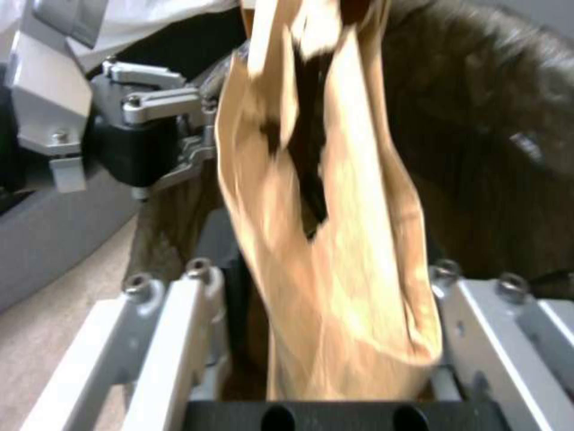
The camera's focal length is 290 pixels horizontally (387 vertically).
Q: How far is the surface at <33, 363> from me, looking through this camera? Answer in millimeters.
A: approx. 673 mm
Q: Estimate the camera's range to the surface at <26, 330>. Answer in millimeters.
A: approx. 727 mm
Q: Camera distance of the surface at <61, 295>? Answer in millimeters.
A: approx. 771 mm
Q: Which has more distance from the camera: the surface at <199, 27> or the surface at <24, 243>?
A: the surface at <199, 27>
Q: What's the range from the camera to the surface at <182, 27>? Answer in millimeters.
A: approx. 807 mm
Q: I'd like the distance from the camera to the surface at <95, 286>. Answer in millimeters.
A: approx. 768 mm
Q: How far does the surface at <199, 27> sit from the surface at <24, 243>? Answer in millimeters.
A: approx. 613 mm
